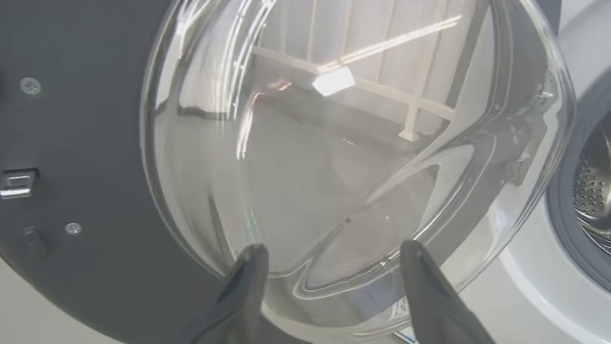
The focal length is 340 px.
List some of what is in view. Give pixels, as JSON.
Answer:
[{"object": "glass bowl", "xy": [343, 122]}]

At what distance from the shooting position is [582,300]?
0.41 m

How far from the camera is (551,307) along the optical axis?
1.400 ft

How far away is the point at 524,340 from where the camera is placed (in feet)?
1.52

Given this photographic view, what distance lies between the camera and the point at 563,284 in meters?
0.42

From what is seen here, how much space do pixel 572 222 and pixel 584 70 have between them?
0.610ft

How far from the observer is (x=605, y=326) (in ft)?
1.30

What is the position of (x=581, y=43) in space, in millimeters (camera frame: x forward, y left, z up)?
(334, -288, 136)

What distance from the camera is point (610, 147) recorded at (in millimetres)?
361

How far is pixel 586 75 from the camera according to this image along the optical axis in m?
0.34

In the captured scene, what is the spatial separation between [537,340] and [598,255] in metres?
0.15

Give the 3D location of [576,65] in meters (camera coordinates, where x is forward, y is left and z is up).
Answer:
(0.344, -0.290, 0.116)

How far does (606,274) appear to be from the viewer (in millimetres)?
384
